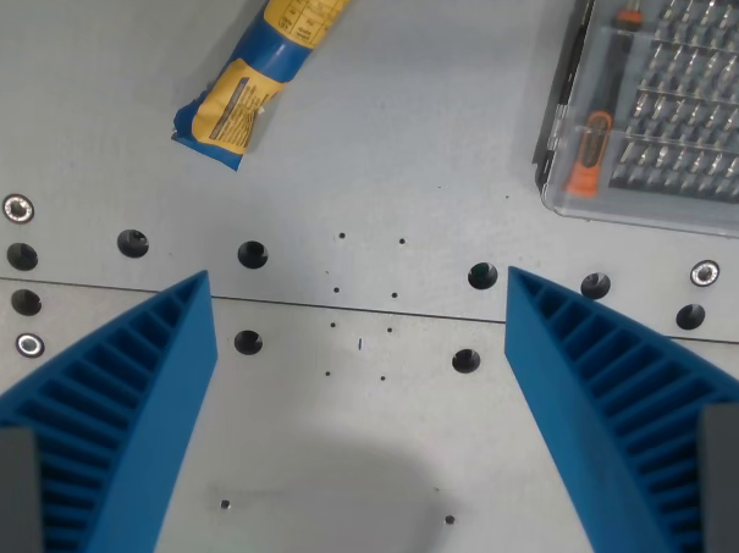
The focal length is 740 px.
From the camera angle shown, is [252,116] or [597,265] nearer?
[252,116]

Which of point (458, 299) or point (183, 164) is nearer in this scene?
point (183, 164)

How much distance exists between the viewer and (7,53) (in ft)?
1.288

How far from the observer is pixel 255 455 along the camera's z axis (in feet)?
1.687

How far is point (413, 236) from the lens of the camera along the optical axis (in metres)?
0.446

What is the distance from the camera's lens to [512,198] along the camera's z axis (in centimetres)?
43.7

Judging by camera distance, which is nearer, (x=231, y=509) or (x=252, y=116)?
(x=252, y=116)

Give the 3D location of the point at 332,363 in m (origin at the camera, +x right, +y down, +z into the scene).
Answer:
(-0.024, 0.057, 0.483)

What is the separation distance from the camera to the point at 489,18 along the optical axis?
0.392m

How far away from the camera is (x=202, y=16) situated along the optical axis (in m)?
0.387

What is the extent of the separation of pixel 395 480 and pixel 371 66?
0.944 ft

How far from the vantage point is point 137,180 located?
42.6 cm

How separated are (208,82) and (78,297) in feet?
0.524

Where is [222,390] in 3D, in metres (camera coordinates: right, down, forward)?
(-0.097, 0.075, 0.490)

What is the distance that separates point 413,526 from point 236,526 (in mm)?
130

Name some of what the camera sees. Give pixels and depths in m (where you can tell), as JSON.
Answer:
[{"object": "clear plastic bit case", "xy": [655, 100]}, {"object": "grey desk", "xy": [374, 162], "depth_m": 0.425}, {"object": "orange-handled driver", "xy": [590, 150], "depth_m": 0.406}, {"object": "blue bag", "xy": [264, 71], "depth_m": 0.367}]

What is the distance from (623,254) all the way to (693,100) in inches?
3.93

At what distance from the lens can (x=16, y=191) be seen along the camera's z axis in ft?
1.399
